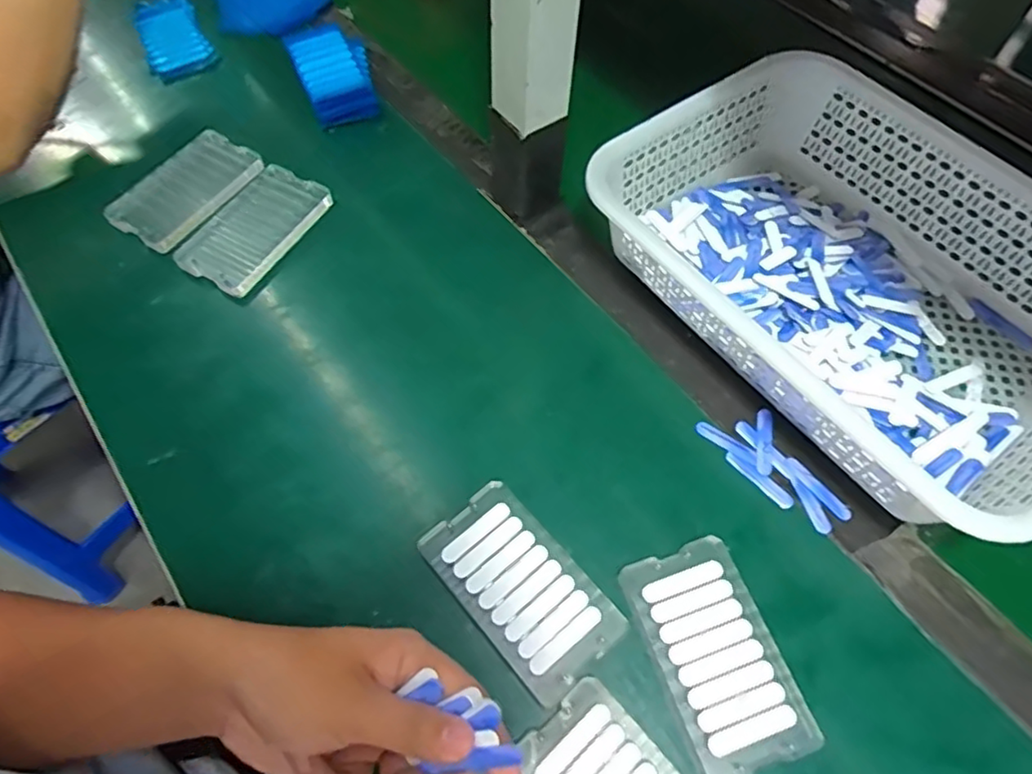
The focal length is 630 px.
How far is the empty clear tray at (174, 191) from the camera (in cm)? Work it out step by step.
Endpoints: (132, 234), (244, 146)
Real size: about 11.9 cm
Size in pixels = sqrt((244 - 132)^2 + (234 - 146)^2) = 142 px
Depth = focal length * real size / size in pixels = 630 * 11.9 / 142 = 52.8 cm
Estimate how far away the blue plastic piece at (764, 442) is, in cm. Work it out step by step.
Endpoints: (764, 409), (764, 475)
Real size: about 4.6 cm
Size in pixels = 475 - 409 = 66 px
Depth = focal length * real size / size in pixels = 630 * 4.6 / 66 = 43.9 cm
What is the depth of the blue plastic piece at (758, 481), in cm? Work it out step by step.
Endpoints: (727, 451), (791, 507)
Real size: about 5.7 cm
Size in pixels = sqrt((791 - 727)^2 + (507 - 451)^2) = 85 px
Depth = focal length * real size / size in pixels = 630 * 5.7 / 85 = 42.2 cm
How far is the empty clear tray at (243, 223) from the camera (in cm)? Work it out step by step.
Endpoints: (209, 281), (311, 180)
Real size: about 11.7 cm
Size in pixels = sqrt((311 - 209)^2 + (281 - 180)^2) = 144 px
Depth = focal length * real size / size in pixels = 630 * 11.7 / 144 = 51.2 cm
